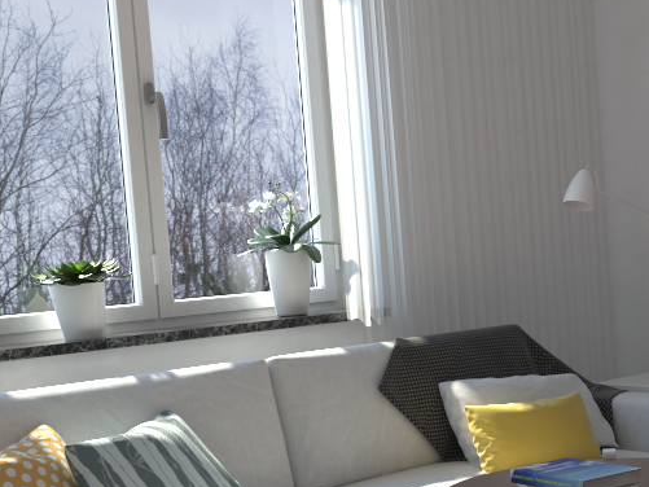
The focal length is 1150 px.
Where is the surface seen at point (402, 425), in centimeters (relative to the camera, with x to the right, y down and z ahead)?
(23, 55, 342)

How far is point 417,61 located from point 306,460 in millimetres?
1498

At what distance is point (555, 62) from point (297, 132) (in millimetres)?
1074

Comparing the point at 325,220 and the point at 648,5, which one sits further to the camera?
the point at 648,5

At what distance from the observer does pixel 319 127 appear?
410 cm

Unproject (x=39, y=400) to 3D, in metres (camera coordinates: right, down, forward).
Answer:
(-0.70, 0.39, 2.84)

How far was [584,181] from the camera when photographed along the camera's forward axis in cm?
382

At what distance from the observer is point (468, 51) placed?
13.6 ft

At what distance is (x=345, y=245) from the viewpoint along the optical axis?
3784 mm

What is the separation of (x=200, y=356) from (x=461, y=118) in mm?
1315

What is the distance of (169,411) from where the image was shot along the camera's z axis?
2984 millimetres

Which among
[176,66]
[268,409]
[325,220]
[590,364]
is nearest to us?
[268,409]

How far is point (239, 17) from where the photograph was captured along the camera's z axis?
13.0ft

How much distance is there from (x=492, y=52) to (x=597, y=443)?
5.22ft

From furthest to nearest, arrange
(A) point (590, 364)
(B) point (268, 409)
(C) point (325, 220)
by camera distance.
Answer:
1. (A) point (590, 364)
2. (C) point (325, 220)
3. (B) point (268, 409)

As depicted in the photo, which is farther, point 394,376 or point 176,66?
point 176,66

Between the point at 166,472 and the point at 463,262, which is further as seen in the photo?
the point at 463,262

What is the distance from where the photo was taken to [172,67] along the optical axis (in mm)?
3804

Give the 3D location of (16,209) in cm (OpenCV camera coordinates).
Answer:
(-91, -10, 345)

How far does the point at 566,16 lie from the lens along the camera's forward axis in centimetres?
446

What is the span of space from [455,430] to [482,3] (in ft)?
5.35

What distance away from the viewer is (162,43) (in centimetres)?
379

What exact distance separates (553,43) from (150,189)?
5.63ft
